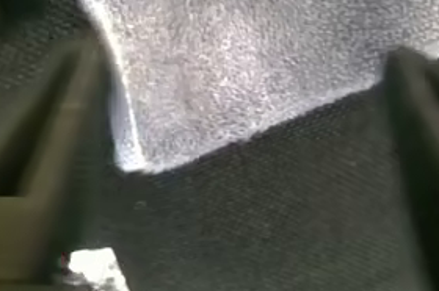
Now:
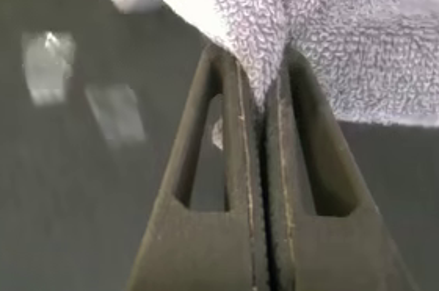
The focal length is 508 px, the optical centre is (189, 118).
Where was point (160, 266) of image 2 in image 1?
moved
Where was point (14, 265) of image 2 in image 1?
out of view
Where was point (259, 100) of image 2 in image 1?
moved
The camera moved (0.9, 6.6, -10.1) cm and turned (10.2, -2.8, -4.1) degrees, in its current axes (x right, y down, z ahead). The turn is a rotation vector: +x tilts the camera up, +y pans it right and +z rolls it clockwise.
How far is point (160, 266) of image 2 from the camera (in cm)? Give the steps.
Same point in image 1: it moved, so can't triangulate
Estimated depth ≈ 8.0 cm
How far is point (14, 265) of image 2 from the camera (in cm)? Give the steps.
Same point in image 1: out of view, so can't triangulate
Estimated depth ≈ 22.4 cm
